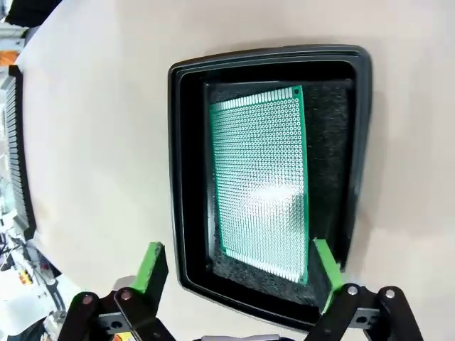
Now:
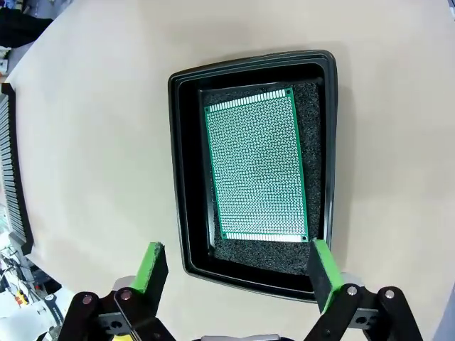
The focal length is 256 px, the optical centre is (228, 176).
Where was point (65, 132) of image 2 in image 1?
[67, 120]
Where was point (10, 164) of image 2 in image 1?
[15, 147]
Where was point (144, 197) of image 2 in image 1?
[142, 197]
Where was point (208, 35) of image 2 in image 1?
[219, 20]
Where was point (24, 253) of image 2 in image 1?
[26, 238]
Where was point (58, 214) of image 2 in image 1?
[59, 203]
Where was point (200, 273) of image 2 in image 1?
[195, 289]
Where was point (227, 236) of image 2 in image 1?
[227, 253]
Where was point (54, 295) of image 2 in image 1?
[56, 279]
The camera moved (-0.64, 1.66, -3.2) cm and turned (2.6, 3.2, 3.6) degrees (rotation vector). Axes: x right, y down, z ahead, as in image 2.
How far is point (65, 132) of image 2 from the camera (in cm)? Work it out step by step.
Match in image 1: (67, 120)
Lens distortion: too large to triangulate
Depth by eye ≈ 36.9 cm
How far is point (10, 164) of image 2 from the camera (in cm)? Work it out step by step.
Match in image 1: (15, 147)
Lens distortion: too large to triangulate
Depth by eye ≈ 52.4 cm
